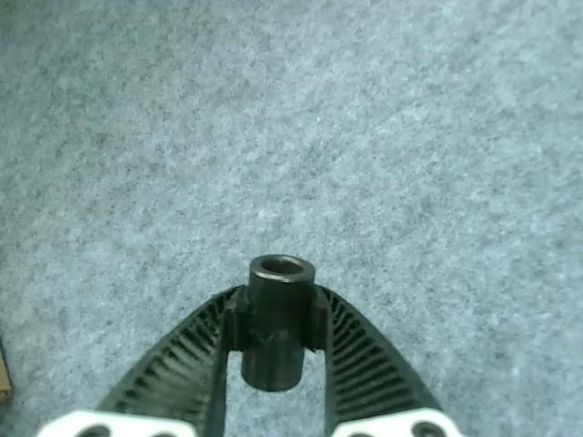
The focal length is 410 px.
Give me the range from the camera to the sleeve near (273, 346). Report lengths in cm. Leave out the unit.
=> 11.0
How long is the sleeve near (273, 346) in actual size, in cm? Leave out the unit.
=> 3.8
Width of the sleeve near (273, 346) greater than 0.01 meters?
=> Yes.
